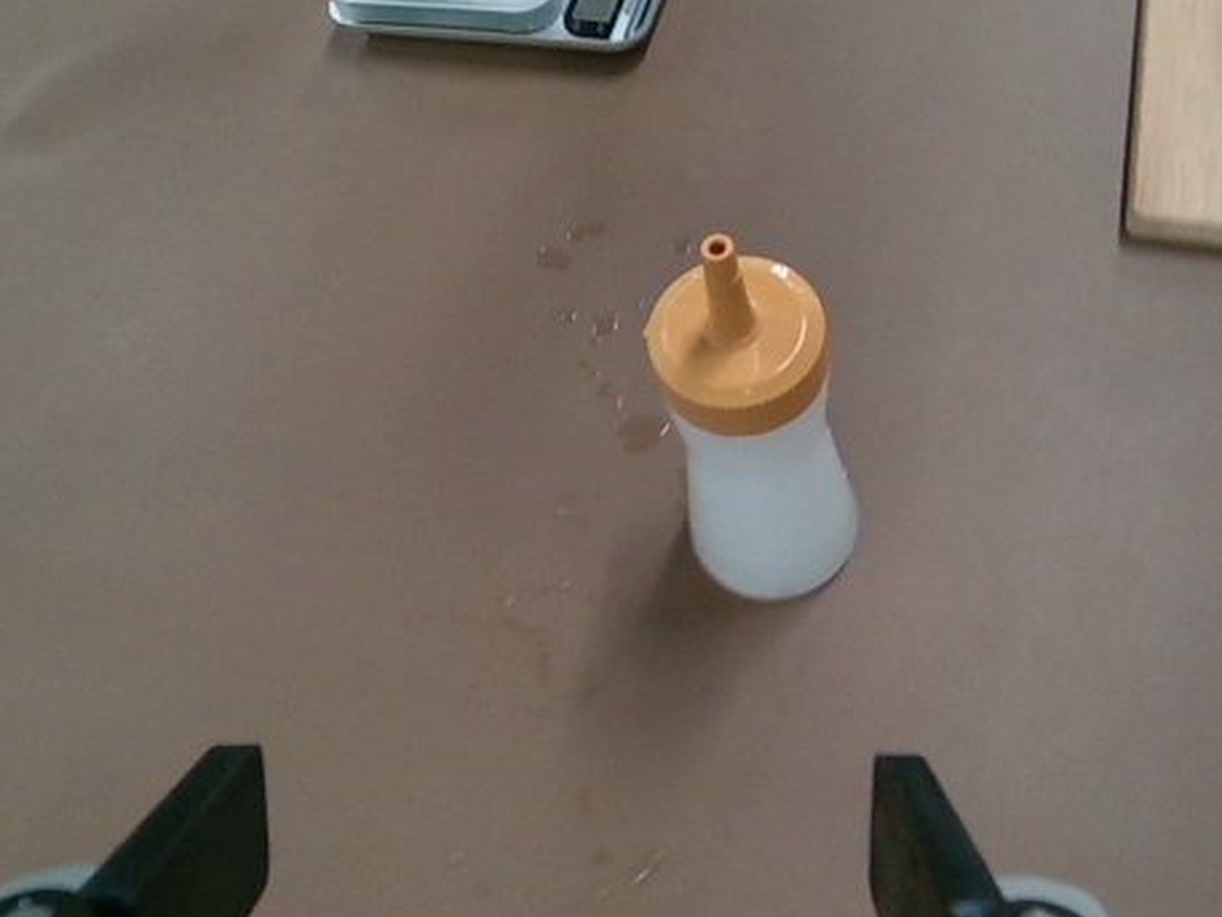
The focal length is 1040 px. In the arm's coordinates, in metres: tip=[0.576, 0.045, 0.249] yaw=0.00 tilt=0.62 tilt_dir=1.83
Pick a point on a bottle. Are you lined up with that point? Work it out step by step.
Bottle: pixel (736, 338)
Spot straight below the gripper: (740, 865)
Error right in the image ≈ 0.023 m
Error up in the image ≈ 0.132 m
Image right, in the arm's axes = (cos(yaw), sin(yaw)) = (cos(0.00), sin(0.00)) = (1.000, 0.000)
Image up, in the arm's axes = (-sin(yaw), cos(yaw)) = (0.000, 1.000)
Move = error right × image right + error up × image up = 0.023 × (1.000, 0.000) + 0.132 × (0.000, 1.000) = (0.023, 0.132) m
Goal = tip + move = (0.576, 0.045) + (0.023, 0.132) = (0.599, 0.177) m
Length of the move = √(0.023² + 0.132²) = 0.134 m
Lined up (within 0.02 m)? 0.134 ≥ 0.02, so no
